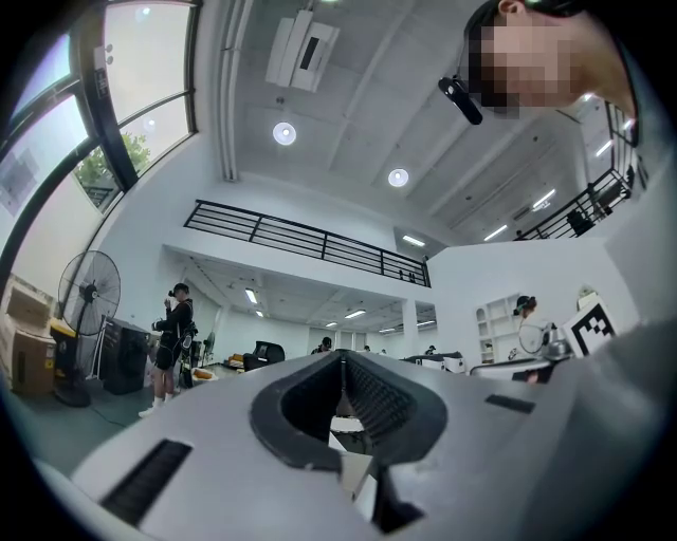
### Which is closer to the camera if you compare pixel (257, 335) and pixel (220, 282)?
Pixel (220, 282).

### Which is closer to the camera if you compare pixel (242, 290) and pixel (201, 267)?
Pixel (201, 267).

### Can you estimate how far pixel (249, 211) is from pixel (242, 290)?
Approximately 2.48 m.

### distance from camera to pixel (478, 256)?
Approximately 2.80 m.

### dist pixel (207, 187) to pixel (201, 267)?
Approximately 2.04 m.

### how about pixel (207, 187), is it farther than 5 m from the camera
No.

